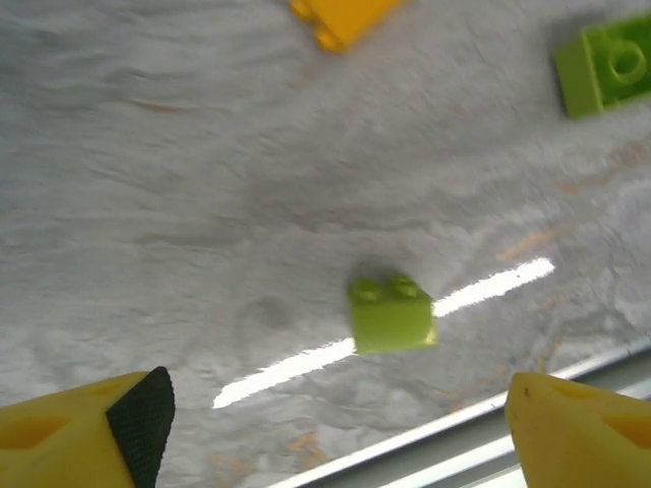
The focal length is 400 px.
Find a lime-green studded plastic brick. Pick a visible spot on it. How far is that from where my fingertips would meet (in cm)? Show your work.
Where the fingertips would meet: pixel (336, 394), depth ≈ 9.3 cm
Lime-green studded plastic brick: pixel (392, 310), depth ≈ 15.0 cm
Forward = object depth − fingertip depth = 15.0 − 9.3 = 5.7 cm
Right of the fingertips ≈ 2.2 cm
Down from the fingertips ≈ -1.0 cm
Total distance = √(forward² + right² + down²) = √(5.7² + 2.2² + (-1.0)²) = 6.2 cm
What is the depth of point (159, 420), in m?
0.088
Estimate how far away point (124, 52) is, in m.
0.165
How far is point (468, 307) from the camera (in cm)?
18.4
